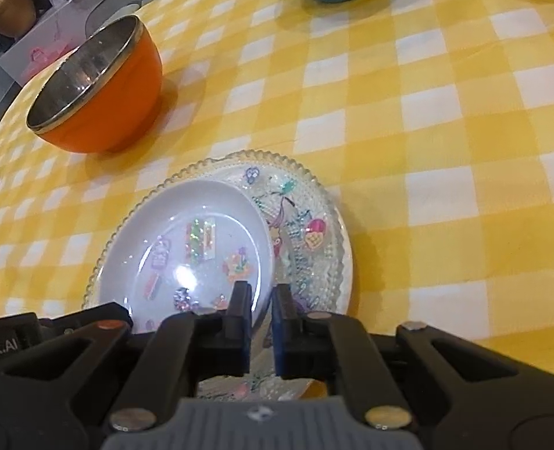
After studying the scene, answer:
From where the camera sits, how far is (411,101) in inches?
8.64

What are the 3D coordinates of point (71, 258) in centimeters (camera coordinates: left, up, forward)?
(15.1, -2.7, 29.6)

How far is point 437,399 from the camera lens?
0.219 feet

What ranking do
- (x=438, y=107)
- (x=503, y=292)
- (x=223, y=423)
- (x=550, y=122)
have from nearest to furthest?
1. (x=223, y=423)
2. (x=503, y=292)
3. (x=550, y=122)
4. (x=438, y=107)

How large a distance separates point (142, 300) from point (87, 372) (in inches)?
4.86

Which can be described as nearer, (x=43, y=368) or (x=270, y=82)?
(x=43, y=368)

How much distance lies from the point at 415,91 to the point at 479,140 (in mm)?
53

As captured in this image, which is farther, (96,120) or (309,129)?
(96,120)

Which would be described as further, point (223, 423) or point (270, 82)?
point (270, 82)

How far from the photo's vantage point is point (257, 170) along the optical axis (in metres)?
0.21

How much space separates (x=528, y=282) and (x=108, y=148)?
1.007 ft

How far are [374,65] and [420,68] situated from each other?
1.26 inches

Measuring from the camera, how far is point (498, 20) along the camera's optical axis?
21.7cm

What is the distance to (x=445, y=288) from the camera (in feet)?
0.53

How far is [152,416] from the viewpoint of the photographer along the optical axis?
0.192ft

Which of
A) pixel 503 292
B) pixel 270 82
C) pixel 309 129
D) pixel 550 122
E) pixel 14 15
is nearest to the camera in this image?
pixel 503 292

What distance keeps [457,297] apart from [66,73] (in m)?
0.37

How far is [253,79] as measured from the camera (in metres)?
0.30

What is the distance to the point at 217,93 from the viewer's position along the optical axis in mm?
318

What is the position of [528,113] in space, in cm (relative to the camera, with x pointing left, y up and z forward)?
(-12.1, 5.1, 17.9)

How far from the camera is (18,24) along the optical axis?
1.94m

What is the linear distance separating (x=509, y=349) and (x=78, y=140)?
12.15 inches

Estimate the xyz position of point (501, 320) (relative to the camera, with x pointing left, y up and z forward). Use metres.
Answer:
(-0.082, -0.036, 0.142)
